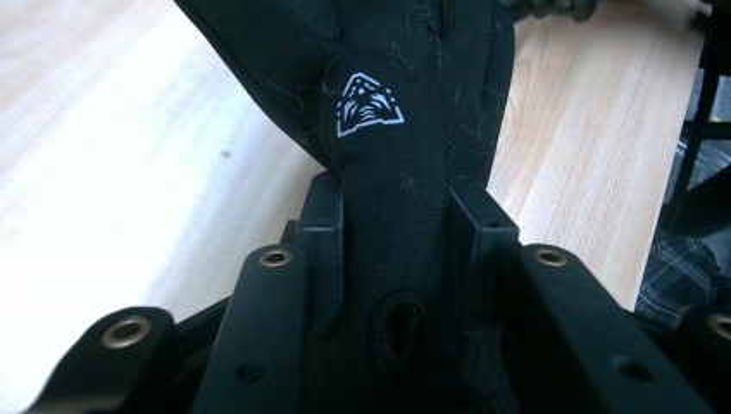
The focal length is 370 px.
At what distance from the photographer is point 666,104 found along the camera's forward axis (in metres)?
0.265

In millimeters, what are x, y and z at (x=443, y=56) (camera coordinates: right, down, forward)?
(25, -47, 117)

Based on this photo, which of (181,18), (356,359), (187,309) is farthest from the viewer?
(181,18)

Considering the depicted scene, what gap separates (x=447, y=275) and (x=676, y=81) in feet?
0.977

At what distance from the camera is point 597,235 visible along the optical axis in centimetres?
22.1

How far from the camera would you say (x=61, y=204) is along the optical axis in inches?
6.64

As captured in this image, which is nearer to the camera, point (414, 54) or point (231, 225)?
point (414, 54)

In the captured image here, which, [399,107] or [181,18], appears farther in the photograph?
[181,18]

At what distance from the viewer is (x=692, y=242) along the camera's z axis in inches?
13.85

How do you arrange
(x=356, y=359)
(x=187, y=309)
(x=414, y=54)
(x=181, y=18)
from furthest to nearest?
(x=181, y=18) > (x=187, y=309) > (x=414, y=54) > (x=356, y=359)

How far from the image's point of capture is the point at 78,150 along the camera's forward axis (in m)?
0.177

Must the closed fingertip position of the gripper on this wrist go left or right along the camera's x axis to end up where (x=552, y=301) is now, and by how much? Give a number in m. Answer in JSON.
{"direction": "right", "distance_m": 0.022}

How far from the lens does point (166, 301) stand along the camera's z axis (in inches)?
6.50

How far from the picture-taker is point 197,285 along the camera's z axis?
169 mm

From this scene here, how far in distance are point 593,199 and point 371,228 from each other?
196 millimetres

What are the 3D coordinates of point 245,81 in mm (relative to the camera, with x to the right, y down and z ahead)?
(-38, -40, 119)

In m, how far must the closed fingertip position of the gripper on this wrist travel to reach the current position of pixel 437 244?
0.020

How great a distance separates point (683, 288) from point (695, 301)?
1.2 centimetres

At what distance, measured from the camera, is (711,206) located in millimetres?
406

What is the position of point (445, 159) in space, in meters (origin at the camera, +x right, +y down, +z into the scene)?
(0.023, -0.013, 0.105)

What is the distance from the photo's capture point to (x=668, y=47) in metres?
0.285

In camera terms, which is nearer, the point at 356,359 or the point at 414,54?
the point at 356,359

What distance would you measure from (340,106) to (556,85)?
21.1 cm

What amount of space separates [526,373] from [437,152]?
0.055 m

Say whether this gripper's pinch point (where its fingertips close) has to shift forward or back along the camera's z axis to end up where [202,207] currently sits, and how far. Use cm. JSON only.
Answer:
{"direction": "forward", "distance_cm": 6.8}

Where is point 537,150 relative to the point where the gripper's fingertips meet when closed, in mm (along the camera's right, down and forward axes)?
(98, -41, 122)

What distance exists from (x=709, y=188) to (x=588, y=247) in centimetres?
31.6
